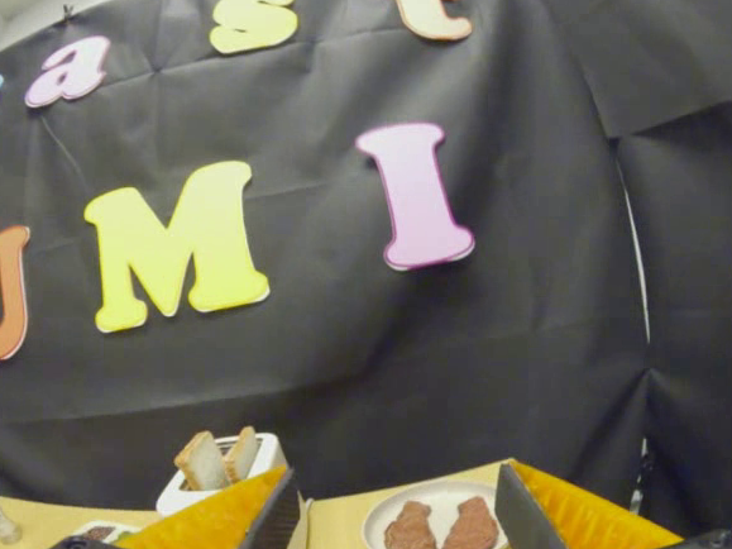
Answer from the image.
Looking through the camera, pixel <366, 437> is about 25.9 inches away.
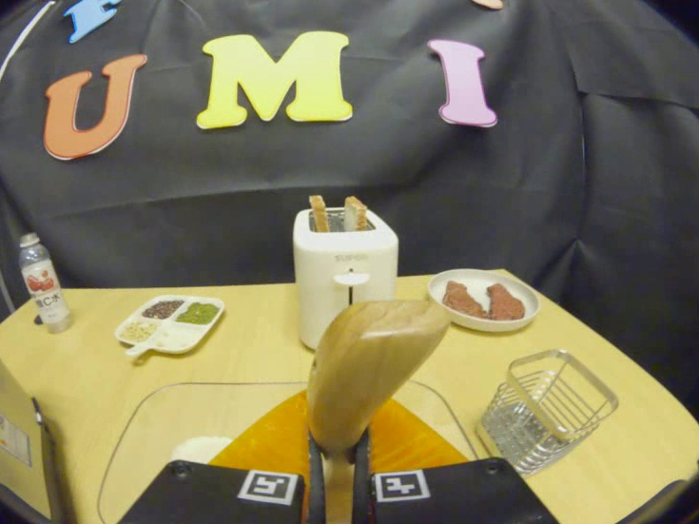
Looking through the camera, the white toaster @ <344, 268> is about 12.9 inches away.
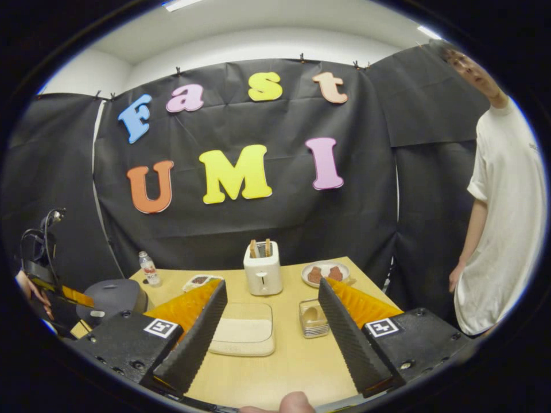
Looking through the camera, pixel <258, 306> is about 20.5 inches away.
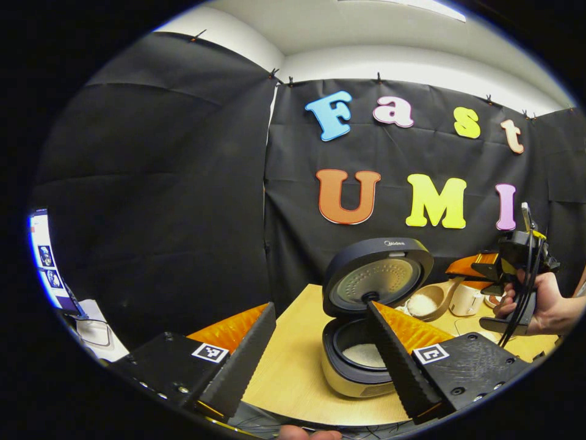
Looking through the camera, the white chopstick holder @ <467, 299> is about 16.5 inches away.
